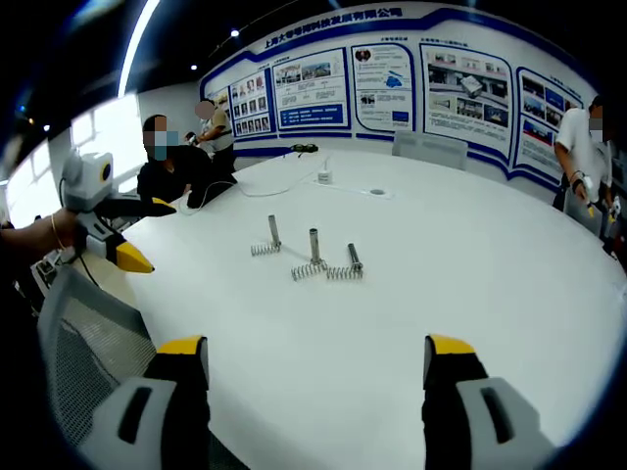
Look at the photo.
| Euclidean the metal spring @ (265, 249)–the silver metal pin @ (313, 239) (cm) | 11 |
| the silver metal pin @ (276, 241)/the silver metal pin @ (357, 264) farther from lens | silver metal pin @ (276, 241) |
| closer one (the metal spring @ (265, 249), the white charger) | metal spring |
